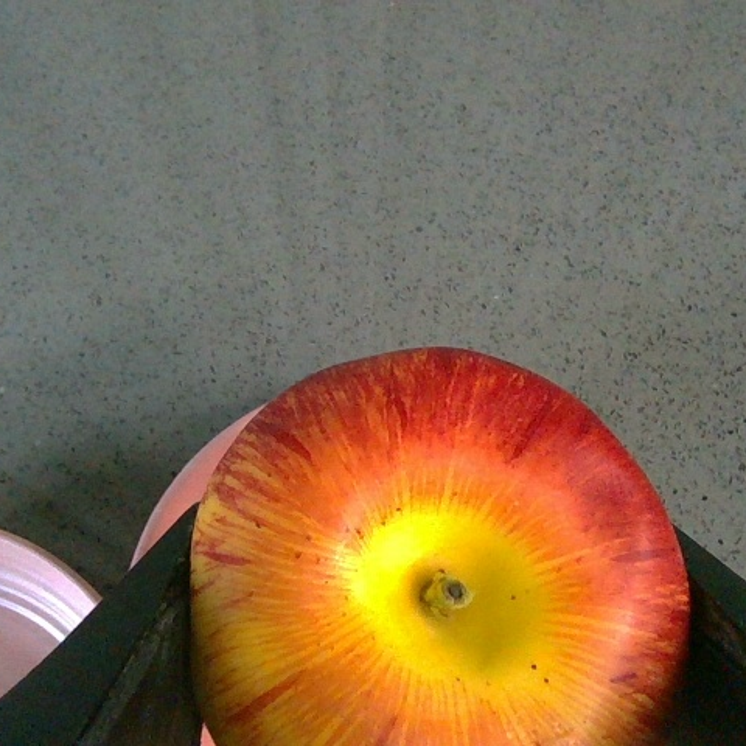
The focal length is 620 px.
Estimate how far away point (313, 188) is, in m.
0.31
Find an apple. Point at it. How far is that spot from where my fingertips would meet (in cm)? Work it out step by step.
Where the fingertips would meet: pixel (405, 512), depth ≈ 10.2 cm
Apple: pixel (439, 558), depth ≈ 7.6 cm
Forward = object depth - fingertip depth = 7.6 - 10.2 = -2.6 cm
Right of the fingertips ≈ 0.2 cm
Down from the fingertips ≈ 0.0 cm
Distance = √(forward² + right² + down²) = √((-2.6)² + 0.2² + 0.0²) = 2.6 cm
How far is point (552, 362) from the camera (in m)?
0.26
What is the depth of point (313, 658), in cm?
7.0
